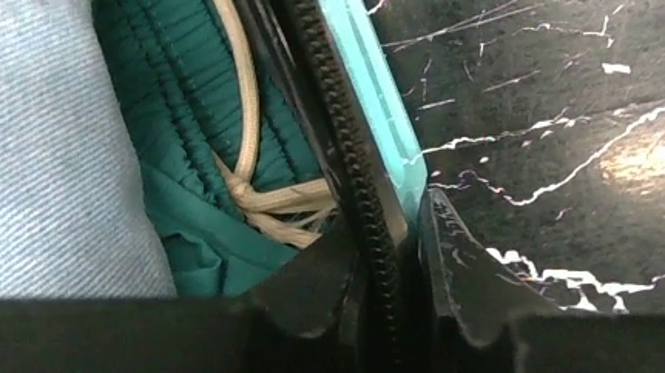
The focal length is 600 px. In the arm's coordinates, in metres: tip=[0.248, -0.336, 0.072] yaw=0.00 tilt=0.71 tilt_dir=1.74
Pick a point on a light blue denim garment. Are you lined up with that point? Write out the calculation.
Light blue denim garment: at (28, 191)
Where the gripper would land if lowered straight down: (429, 154)
Gap right in the picture ≈ -0.067 m
Gap up in the picture ≈ 0.012 m (as if seen from straight overhead; perspective puts the point's pixel below the landing spot)
Picture right, in the arm's axes = (cos(yaw), sin(yaw)) = (cos(0.00), sin(0.00)) = (1.000, 0.000)
Picture up, in the arm's axes = (-sin(yaw), cos(yaw)) = (0.000, 1.000)
Move = gap right × picture right + gap up × picture up = -0.067 × (1.000, 0.000) + 0.012 × (0.000, 1.000) = (-0.067, 0.012) m
New position = tip + move = (0.248, -0.336) + (-0.067, 0.012) = (0.181, -0.324) m
Length of the move = √((-0.067)² + 0.012²) = 0.068 m
Lined up (within 0.02 m)? 0.068 ≥ 0.02, so no
